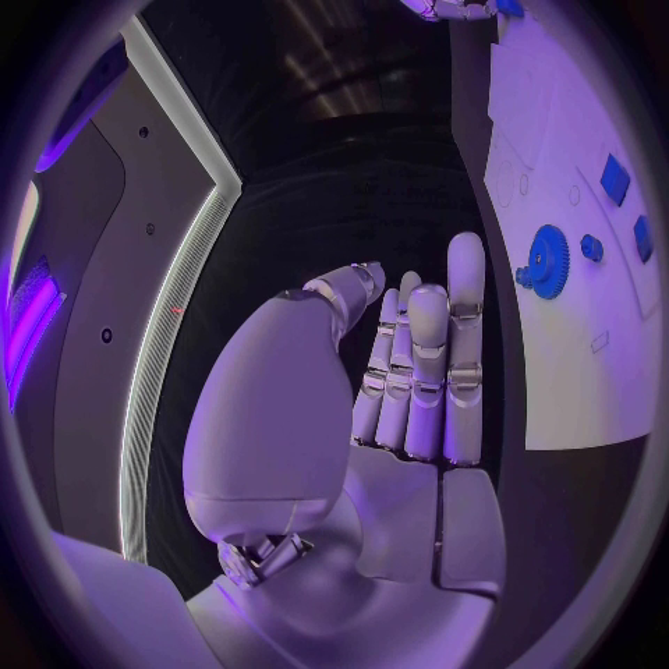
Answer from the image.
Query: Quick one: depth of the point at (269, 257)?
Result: about 100.1 cm
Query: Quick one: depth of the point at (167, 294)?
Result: about 105.4 cm
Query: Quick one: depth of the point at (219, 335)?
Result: about 95.7 cm
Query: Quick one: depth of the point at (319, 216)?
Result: about 95.8 cm
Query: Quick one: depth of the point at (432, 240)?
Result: about 68.4 cm
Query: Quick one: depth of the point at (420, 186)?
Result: about 78.3 cm
